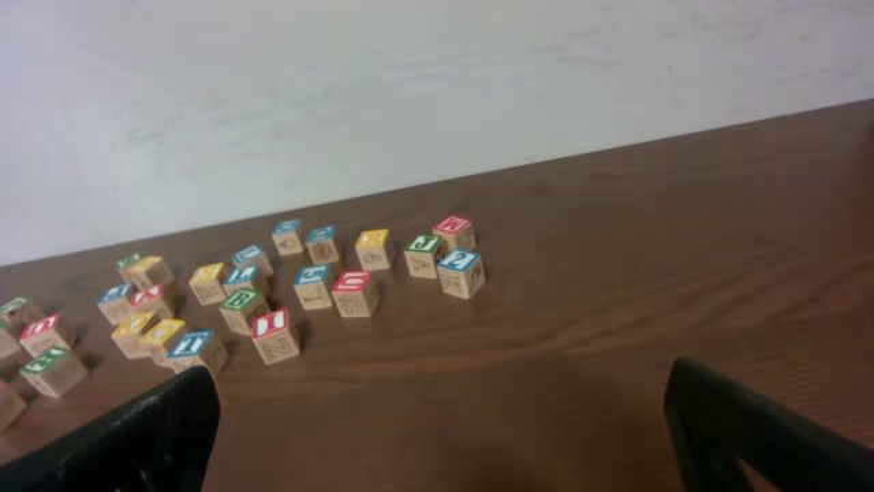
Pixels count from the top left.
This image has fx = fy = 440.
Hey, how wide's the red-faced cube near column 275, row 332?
About 3.3 cm
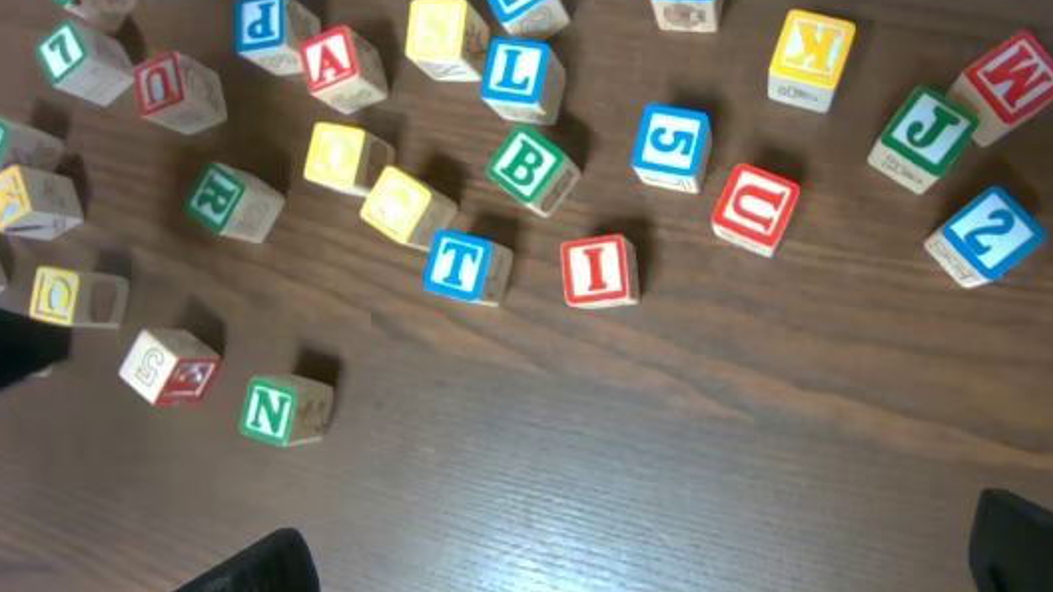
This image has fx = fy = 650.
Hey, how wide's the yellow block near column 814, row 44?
About 3.0 cm
